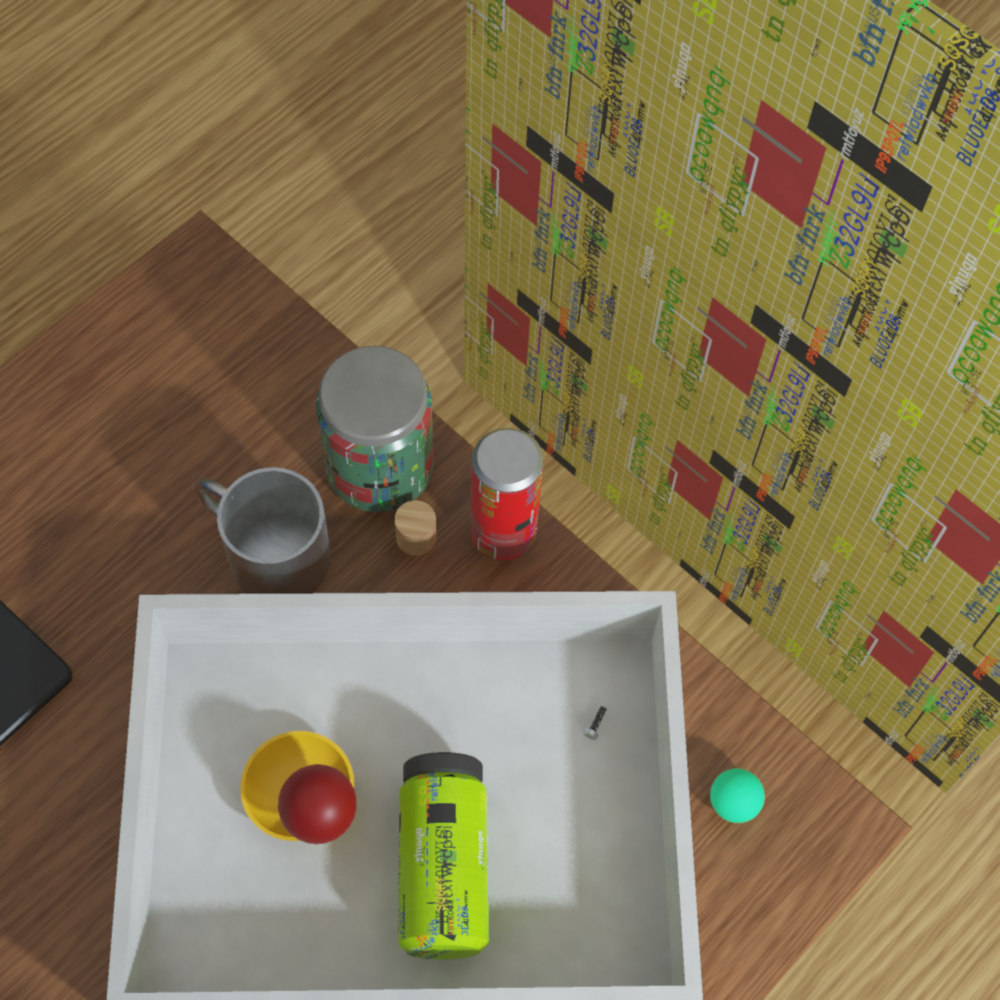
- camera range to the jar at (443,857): 1.20 metres
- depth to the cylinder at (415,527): 1.35 metres
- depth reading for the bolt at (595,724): 1.30 metres
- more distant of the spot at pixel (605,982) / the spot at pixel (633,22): the spot at pixel (633,22)
